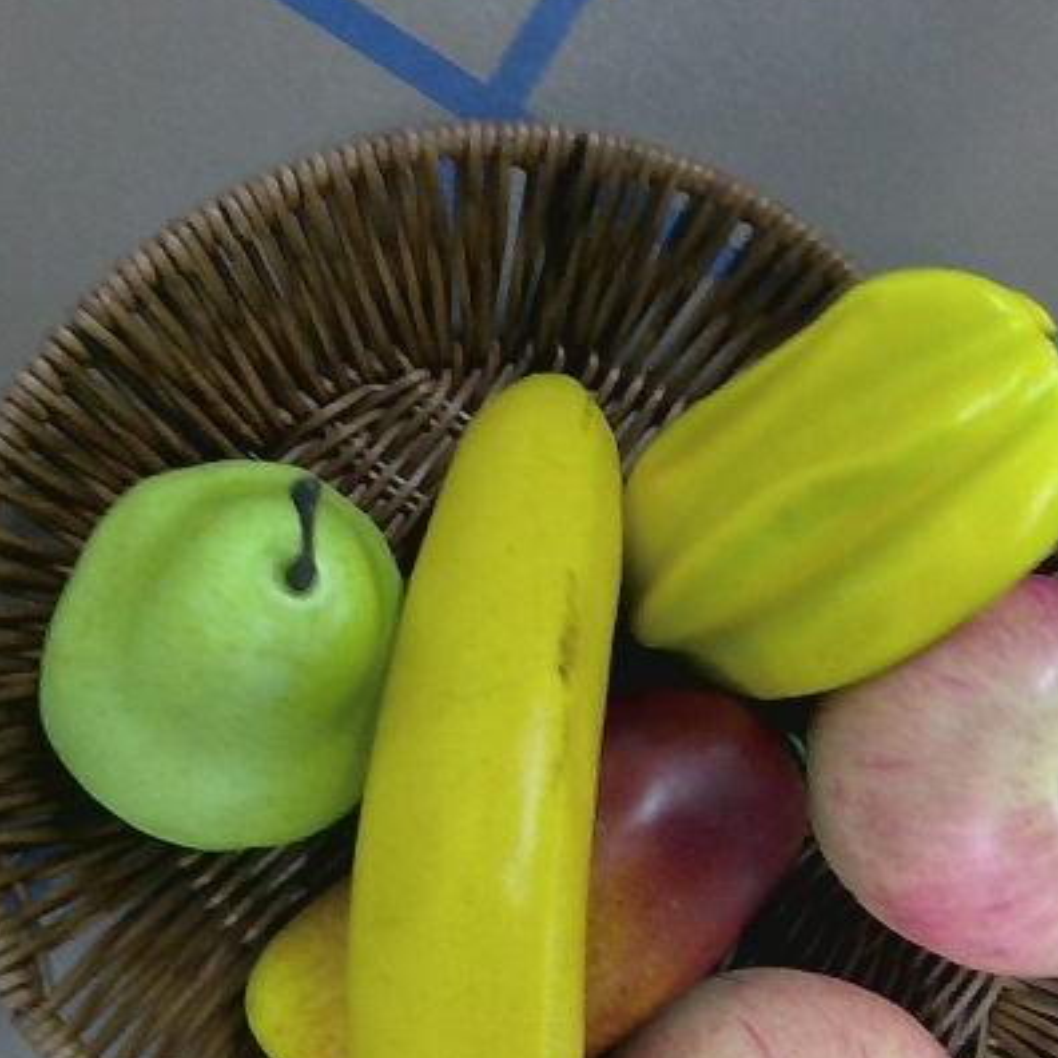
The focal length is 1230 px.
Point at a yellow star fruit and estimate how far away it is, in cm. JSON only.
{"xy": [864, 474], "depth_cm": 20.8}
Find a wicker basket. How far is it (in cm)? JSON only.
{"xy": [129, 332], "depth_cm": 24.2}
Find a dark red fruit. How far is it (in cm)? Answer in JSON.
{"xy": [690, 824], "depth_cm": 22.8}
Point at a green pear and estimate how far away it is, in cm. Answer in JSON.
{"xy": [209, 650], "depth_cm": 20.1}
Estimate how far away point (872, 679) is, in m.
0.230
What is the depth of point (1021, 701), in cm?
22.0
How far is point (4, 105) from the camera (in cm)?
26.6
